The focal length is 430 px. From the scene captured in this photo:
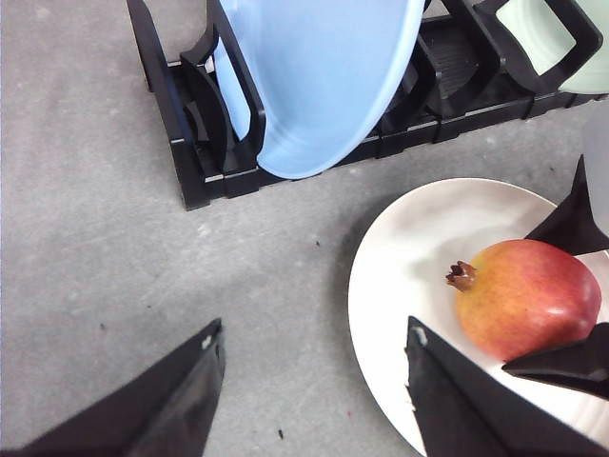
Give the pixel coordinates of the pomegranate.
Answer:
(527, 294)

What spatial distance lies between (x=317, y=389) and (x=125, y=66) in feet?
0.95

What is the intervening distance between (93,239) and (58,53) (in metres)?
0.17

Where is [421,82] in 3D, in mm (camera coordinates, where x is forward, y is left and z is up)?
(310, -74, 104)

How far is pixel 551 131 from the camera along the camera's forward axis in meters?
0.39

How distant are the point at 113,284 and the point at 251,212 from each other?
10.2 cm

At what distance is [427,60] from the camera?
29.8 centimetres

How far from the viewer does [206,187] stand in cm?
30.0

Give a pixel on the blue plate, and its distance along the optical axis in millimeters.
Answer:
[314, 77], 282 millimeters

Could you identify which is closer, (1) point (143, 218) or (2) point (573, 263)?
(2) point (573, 263)

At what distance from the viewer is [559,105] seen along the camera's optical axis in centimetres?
39.7

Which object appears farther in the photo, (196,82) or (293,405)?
(196,82)

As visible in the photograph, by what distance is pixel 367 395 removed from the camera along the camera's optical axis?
27.8 cm

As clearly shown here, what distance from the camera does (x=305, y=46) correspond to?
0.941 ft

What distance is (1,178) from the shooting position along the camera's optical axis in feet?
0.97

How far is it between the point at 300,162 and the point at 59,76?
21.2 centimetres

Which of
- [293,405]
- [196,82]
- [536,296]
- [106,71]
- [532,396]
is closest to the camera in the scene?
[536,296]

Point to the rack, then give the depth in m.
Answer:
[189, 144], 0.249 m

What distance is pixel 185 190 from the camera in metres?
0.29

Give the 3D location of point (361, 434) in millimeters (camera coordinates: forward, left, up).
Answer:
(268, -27, -127)
